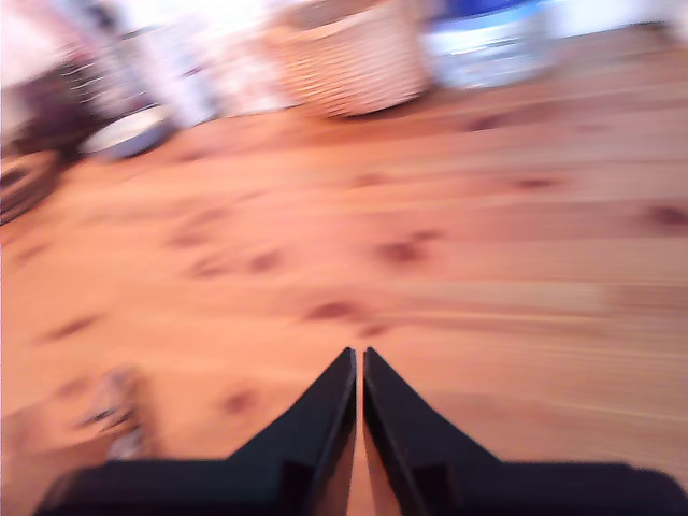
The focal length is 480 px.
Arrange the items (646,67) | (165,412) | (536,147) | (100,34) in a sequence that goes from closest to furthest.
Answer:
(165,412)
(536,147)
(646,67)
(100,34)

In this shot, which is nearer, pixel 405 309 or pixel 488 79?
pixel 405 309

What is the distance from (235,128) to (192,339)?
0.449m

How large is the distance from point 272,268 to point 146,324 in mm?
120

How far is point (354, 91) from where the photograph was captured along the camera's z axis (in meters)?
0.603

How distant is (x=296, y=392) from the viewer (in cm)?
32.5

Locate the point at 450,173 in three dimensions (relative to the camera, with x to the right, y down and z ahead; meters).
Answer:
(0.099, -0.086, 0.482)

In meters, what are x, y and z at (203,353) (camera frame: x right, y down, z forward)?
(-0.115, 0.072, 0.380)

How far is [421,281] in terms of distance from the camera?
0.373m

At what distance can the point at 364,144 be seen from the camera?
0.588 meters

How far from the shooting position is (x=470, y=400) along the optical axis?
0.933 ft

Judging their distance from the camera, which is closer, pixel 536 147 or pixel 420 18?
pixel 536 147

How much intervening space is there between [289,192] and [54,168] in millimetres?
550

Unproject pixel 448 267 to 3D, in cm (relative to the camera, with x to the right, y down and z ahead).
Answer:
(7.6, 0.5, 37.7)

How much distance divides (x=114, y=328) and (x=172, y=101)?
47.4 centimetres

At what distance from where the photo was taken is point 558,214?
390 mm

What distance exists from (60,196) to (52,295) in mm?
288

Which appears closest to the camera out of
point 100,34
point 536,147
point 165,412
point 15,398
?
point 165,412

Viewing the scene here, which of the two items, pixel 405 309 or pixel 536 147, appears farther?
pixel 536 147

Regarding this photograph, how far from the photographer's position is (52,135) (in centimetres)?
87.6

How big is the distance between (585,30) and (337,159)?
0.383 meters

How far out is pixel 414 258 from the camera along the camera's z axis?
396 mm

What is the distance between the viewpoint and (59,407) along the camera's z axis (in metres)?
0.378
